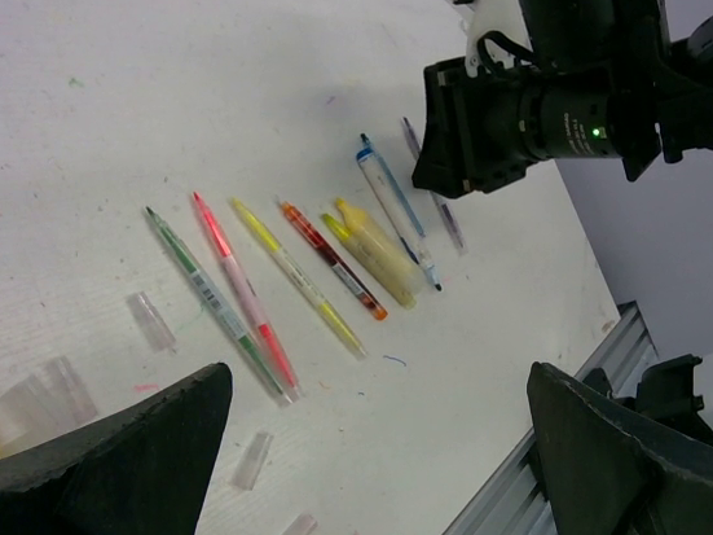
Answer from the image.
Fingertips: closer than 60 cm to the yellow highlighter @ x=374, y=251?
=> Yes
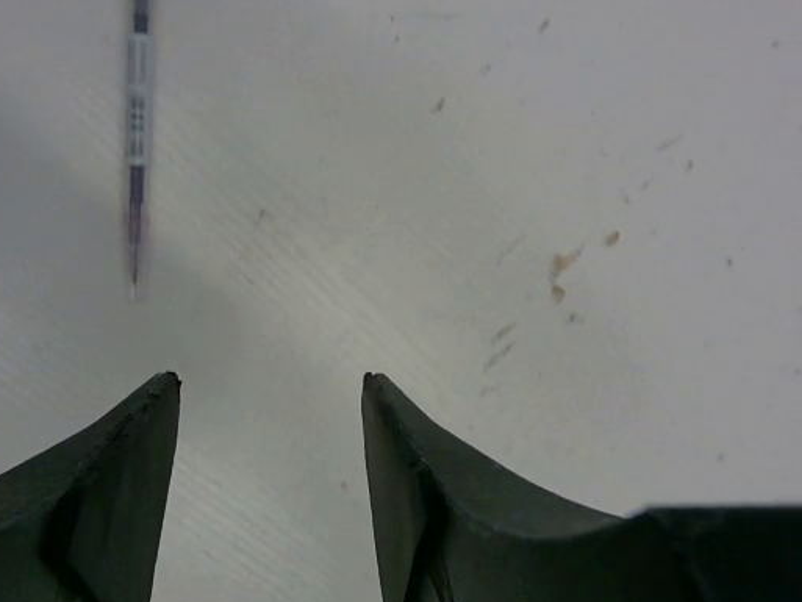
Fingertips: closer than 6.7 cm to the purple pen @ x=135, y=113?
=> No
